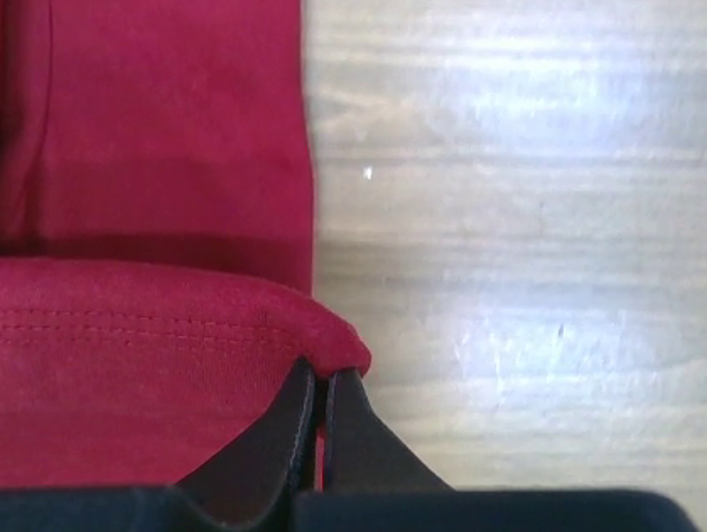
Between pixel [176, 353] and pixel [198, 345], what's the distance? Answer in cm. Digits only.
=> 0.7
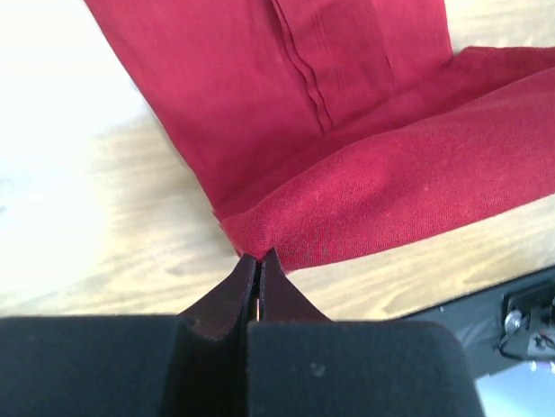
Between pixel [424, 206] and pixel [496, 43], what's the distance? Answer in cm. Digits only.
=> 26.4
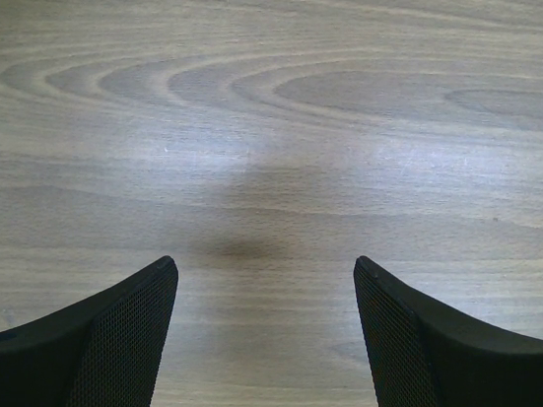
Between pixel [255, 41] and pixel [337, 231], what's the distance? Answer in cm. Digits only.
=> 11.2
